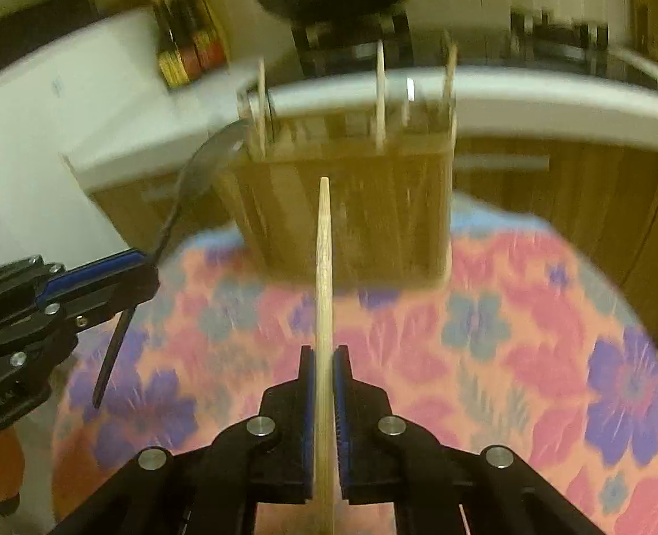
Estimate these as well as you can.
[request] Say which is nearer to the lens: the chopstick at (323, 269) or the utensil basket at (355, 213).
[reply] The chopstick is closer.
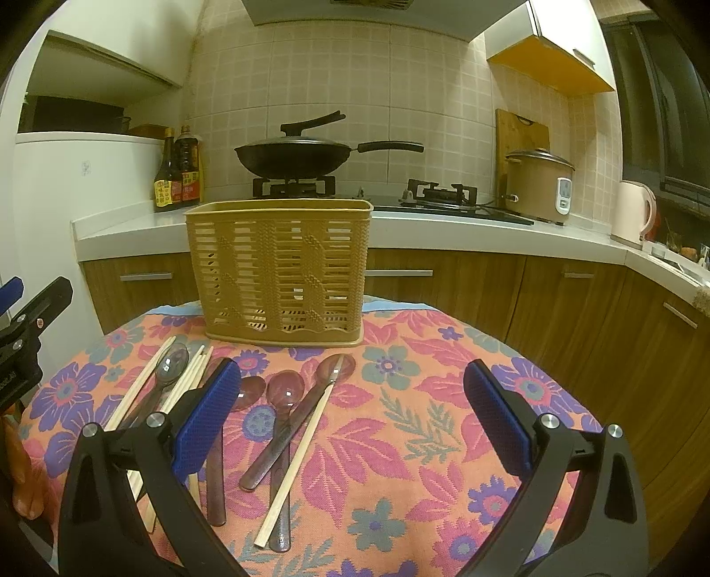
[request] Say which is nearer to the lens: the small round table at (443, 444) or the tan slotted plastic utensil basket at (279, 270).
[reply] The small round table is closer.
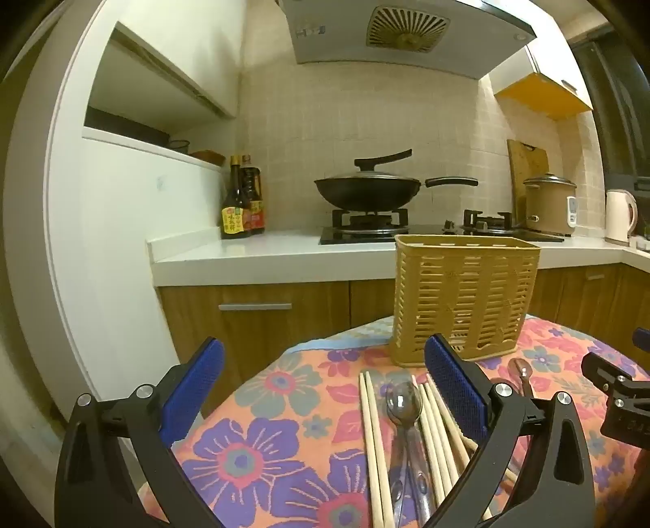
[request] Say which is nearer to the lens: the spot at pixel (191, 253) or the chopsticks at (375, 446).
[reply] The chopsticks at (375, 446) is closer.
